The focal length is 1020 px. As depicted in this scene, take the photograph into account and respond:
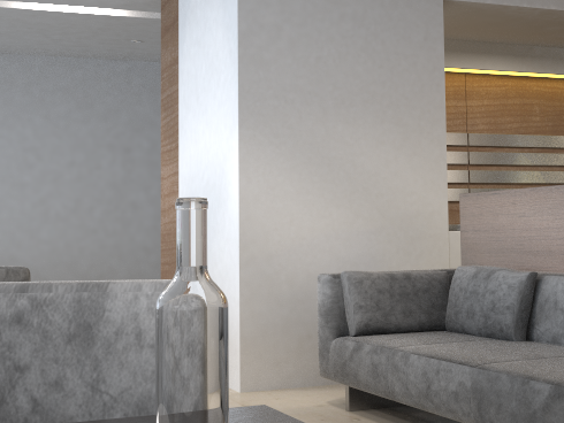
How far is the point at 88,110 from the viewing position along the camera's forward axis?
969cm

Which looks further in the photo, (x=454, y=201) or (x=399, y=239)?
(x=454, y=201)

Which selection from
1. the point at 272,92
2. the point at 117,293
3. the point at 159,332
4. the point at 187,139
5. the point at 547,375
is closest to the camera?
the point at 159,332

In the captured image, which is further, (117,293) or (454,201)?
(454,201)

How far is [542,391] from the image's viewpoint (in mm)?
3144

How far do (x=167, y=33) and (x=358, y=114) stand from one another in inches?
75.0

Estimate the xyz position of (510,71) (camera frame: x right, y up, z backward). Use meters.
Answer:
(1.67, 1.02, -7.31)

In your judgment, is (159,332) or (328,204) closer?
(159,332)

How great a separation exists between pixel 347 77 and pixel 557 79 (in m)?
2.67

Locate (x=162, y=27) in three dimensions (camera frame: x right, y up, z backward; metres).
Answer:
(-0.82, 1.28, -7.10)

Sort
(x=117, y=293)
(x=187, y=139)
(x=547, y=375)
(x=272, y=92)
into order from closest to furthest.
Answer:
(x=117, y=293) → (x=547, y=375) → (x=272, y=92) → (x=187, y=139)

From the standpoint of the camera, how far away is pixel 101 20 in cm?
799

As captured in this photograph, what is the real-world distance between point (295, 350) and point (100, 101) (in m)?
4.92

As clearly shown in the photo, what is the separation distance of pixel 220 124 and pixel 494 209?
5.48 ft

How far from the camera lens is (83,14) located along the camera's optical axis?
778 cm

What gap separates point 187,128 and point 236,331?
1562 millimetres

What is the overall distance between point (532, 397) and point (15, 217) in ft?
23.1

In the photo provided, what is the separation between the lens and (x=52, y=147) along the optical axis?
9.58m

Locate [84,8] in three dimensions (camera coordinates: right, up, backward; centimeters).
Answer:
(-148, 153, -774)

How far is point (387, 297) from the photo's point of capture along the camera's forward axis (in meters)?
4.75

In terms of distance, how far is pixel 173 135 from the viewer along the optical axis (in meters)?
6.80

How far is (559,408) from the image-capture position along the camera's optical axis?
3.05m

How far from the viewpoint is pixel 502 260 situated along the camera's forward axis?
4.87 metres
